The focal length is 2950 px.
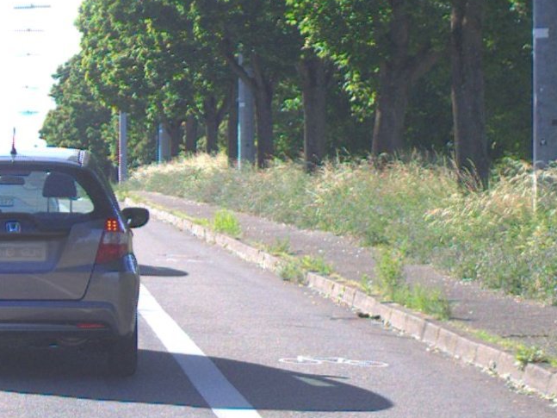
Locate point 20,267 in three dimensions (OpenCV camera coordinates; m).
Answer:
(-1.61, 0.36, 18.33)

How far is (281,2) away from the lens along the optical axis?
64115mm

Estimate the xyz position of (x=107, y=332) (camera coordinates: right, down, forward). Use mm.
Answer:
(-1068, 763, 18411)

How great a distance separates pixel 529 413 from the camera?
17.5 meters

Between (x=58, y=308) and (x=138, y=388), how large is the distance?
72 cm

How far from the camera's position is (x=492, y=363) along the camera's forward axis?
2173cm

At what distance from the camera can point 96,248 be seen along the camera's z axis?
725 inches

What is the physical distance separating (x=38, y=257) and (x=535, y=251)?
11.0m

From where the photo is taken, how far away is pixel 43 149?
18.9 metres

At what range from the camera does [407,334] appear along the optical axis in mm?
24821

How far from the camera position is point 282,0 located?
6420 cm

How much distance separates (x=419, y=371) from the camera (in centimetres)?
2060

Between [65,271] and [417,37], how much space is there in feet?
121

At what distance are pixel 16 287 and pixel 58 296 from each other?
265mm

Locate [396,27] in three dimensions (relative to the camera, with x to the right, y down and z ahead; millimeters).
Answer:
(2166, -3332, 54648)

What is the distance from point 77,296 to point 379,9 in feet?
123

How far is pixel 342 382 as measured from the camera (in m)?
19.3
